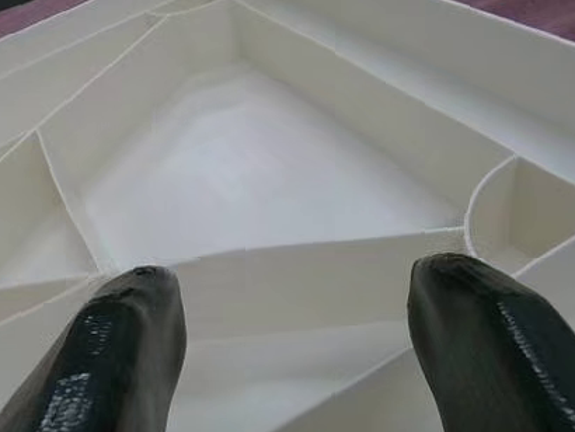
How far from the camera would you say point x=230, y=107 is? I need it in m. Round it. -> ~0.25 meters
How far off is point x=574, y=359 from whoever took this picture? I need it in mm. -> ~65 millimeters
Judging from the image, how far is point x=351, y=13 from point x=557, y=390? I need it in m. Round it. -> ~0.23 meters
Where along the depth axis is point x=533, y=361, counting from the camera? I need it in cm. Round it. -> ~7 centimeters
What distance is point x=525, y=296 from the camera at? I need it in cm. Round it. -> ~7 centimeters
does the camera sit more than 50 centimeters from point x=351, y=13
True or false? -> false
